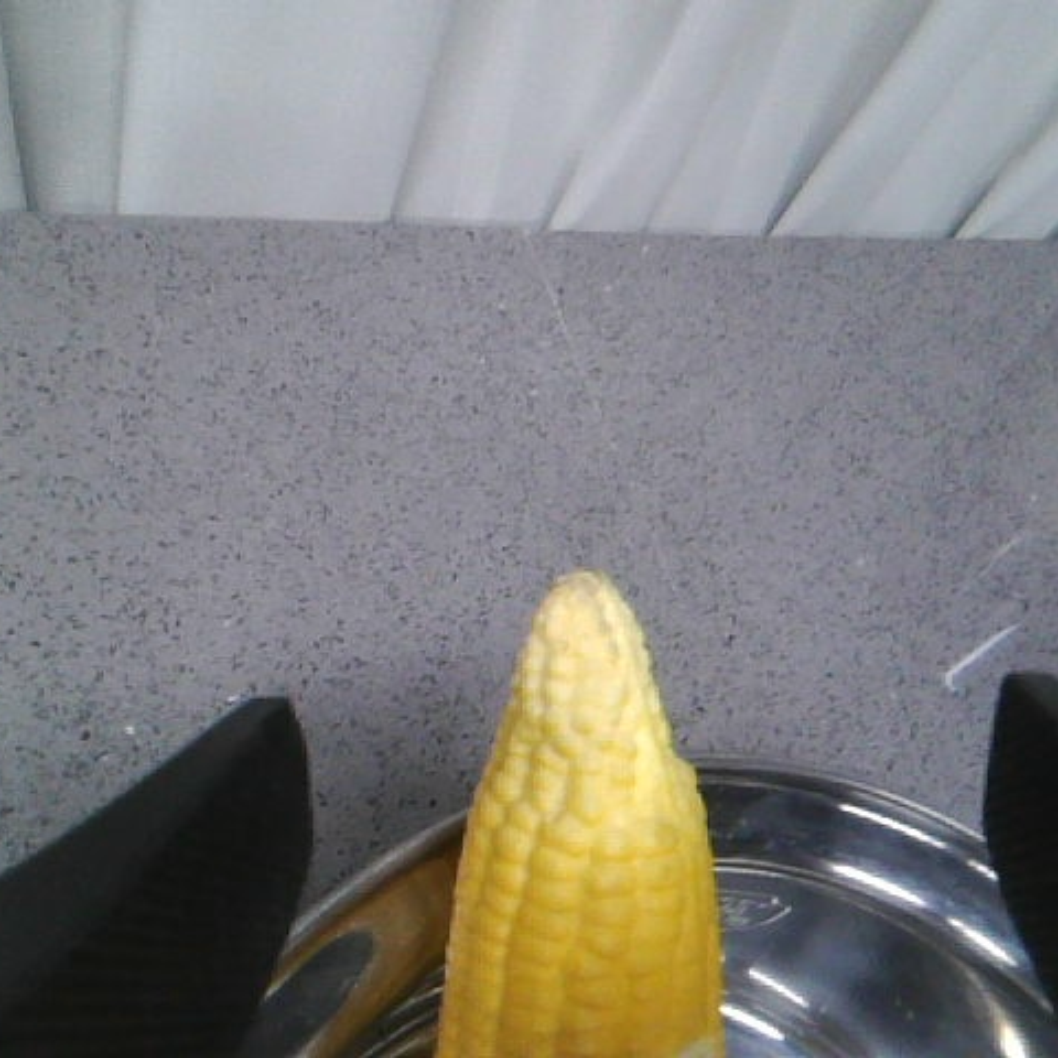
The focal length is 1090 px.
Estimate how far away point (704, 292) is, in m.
0.51
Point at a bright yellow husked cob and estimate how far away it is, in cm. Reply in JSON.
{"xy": [587, 931], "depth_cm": 15.1}
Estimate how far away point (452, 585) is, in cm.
36.8
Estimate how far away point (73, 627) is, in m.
0.31
